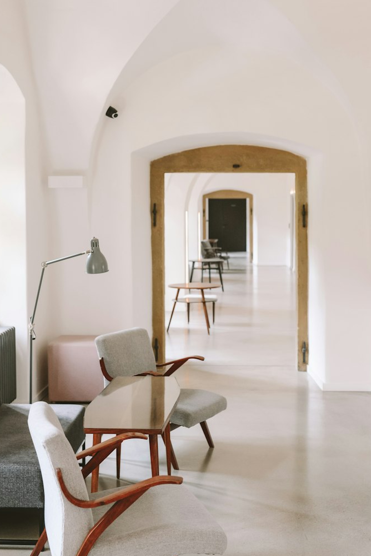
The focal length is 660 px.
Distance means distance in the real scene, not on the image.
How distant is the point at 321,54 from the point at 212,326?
590 centimetres

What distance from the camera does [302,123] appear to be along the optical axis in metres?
6.85

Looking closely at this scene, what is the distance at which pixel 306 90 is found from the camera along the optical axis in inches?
270

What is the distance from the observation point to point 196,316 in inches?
490

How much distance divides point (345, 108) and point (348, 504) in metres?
4.12

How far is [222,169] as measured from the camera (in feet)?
25.4

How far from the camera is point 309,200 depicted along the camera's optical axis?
304 inches

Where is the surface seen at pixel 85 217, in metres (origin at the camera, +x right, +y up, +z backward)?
(-1.05, 0.64, -6.89)

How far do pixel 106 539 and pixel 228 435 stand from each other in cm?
280

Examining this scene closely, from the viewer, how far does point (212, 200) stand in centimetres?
2786

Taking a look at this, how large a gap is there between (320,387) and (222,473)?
2.61 m

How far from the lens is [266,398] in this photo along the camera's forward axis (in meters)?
6.78

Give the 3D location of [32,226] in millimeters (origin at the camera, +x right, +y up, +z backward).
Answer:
(-1454, 490, -6206)

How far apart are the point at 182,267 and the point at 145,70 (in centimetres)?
693

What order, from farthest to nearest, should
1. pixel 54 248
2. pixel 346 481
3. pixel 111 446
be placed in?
pixel 54 248, pixel 346 481, pixel 111 446

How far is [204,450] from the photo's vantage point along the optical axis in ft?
17.5

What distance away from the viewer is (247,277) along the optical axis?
19205mm

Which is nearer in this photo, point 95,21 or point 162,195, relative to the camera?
point 95,21

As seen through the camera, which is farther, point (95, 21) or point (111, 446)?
point (95, 21)

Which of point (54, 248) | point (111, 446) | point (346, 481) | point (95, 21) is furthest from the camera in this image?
point (54, 248)

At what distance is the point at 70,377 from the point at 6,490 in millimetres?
2798

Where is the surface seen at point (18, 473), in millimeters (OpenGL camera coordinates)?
(-914, -1065, -3630)

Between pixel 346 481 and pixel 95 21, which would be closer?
pixel 346 481
